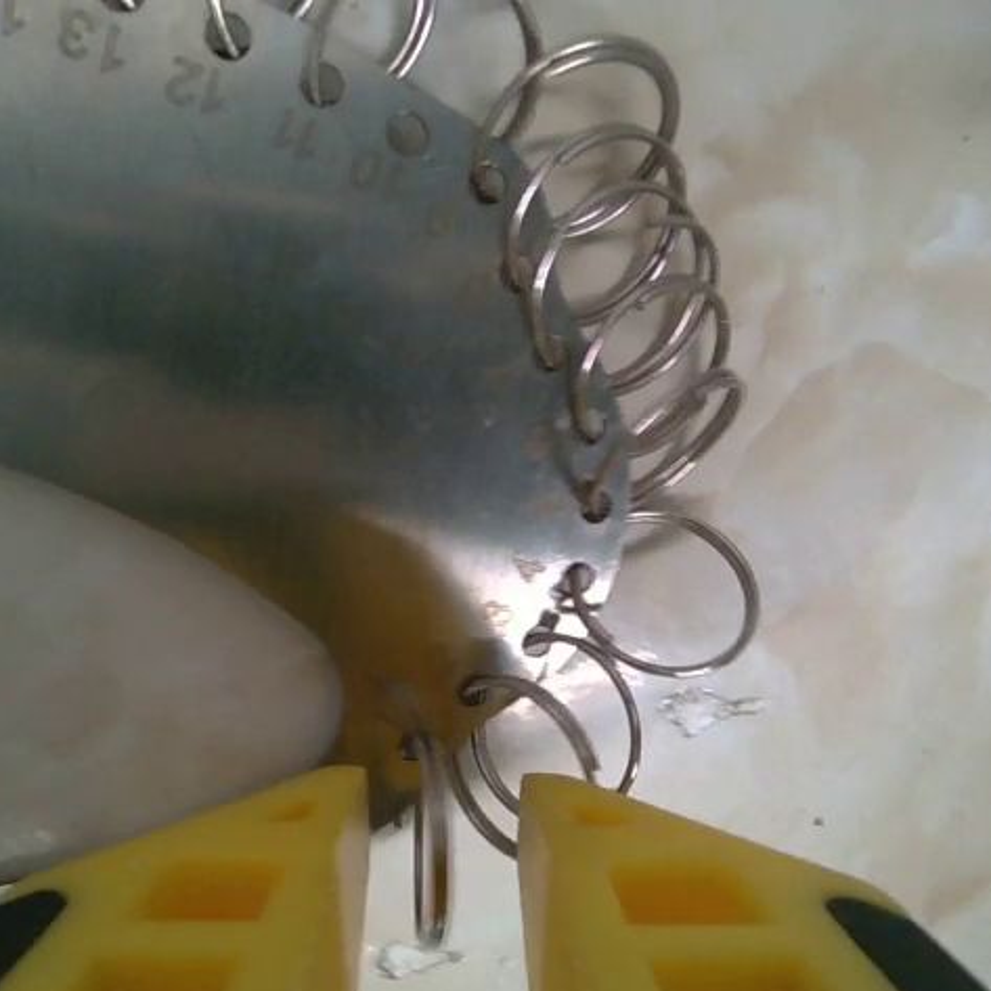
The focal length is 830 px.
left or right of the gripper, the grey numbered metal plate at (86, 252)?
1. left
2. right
1
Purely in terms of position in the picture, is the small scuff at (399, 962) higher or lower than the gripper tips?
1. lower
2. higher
1
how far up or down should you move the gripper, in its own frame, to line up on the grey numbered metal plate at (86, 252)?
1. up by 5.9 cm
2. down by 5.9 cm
1
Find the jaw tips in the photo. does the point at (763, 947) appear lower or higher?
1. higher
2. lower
2
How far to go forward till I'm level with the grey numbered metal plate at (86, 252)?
1.4 cm
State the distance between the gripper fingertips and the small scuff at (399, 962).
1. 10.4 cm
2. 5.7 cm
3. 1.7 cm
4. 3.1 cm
4
